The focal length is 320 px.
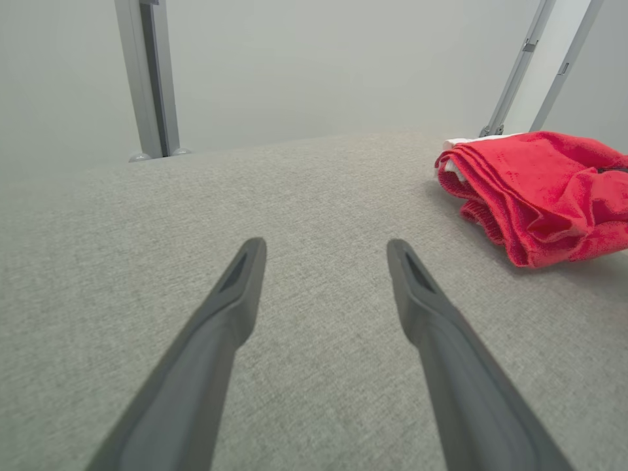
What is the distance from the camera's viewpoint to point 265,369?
142 millimetres

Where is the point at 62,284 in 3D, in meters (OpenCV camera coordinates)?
(-0.127, 0.025, 0.168)

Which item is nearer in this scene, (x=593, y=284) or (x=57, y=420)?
(x=57, y=420)

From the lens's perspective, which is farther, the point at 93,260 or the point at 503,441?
the point at 93,260

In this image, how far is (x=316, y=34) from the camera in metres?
0.616

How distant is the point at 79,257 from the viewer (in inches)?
7.23

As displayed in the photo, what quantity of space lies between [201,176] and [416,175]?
0.649ft

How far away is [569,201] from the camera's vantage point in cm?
20.1

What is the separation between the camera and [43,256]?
7.15 inches

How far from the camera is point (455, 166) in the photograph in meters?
0.252

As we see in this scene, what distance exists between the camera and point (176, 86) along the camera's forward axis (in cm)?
54.3

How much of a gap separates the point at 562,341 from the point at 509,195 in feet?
0.328

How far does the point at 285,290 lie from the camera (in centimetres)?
17.7

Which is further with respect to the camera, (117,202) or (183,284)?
(117,202)

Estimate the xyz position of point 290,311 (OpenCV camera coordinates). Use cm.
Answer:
(-1.2, 3.9, 16.7)

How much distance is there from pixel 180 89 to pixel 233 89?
0.094 metres

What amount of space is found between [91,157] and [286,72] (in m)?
0.375

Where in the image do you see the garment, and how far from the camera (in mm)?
[560, 196], 211 mm
